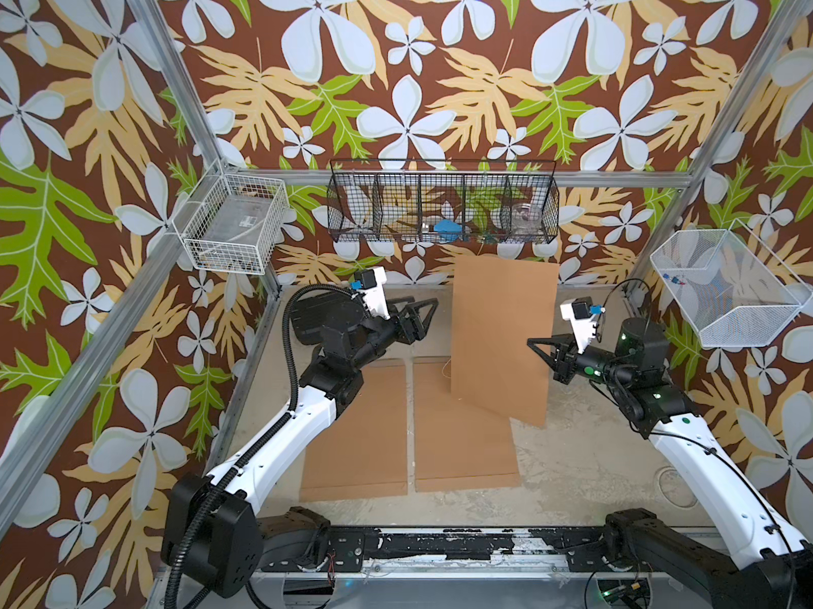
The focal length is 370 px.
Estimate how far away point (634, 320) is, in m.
0.596
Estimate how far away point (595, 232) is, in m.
1.110
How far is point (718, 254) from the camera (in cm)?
88.1
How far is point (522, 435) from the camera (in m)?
0.927
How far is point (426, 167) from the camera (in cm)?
94.5
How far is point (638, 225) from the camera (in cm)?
109.1
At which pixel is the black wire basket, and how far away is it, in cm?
(453, 201), 101.1 cm
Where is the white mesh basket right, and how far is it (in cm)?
(723, 279), 86.6 cm
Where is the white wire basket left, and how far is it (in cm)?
(247, 210), 92.3 cm
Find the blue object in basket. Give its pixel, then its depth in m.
(448, 231), 0.954 m
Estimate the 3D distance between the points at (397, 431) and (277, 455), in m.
0.488
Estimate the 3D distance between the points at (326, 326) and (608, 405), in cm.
76.5
